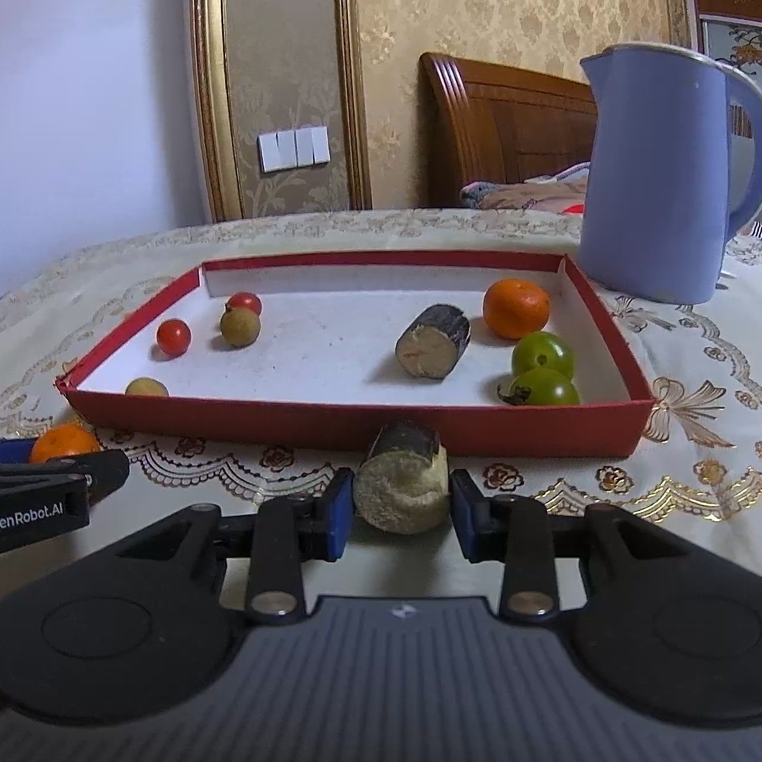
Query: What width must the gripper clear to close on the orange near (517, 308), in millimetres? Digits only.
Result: 43
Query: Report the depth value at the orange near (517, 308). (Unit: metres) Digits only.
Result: 0.265
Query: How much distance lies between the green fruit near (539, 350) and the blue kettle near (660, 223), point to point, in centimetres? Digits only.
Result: 21.4
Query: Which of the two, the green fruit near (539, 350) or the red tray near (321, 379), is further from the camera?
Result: red tray
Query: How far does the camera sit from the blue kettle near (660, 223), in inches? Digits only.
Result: 12.3
